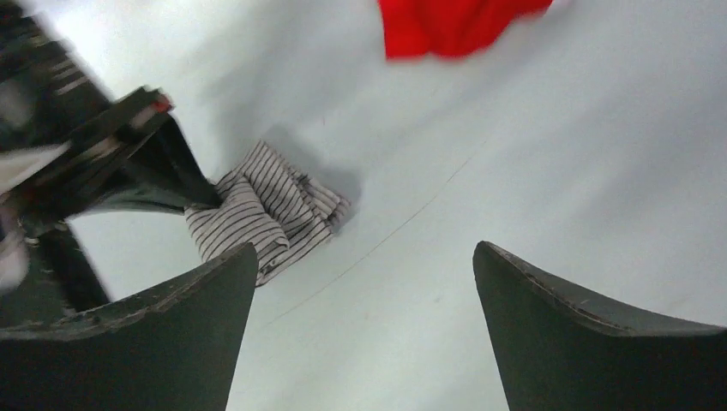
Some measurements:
Does the red cloth at pixel (445, 27) lie on the left-hand or right-hand side of the gripper? Tell me briefly.
Answer: Easy: right.
Along the approach vector, what's the offset from the TCP to the red cloth at pixel (445, 27)? [centimetres] Roughly is fine. Tell me briefly.
Answer: The red cloth at pixel (445, 27): 25cm.
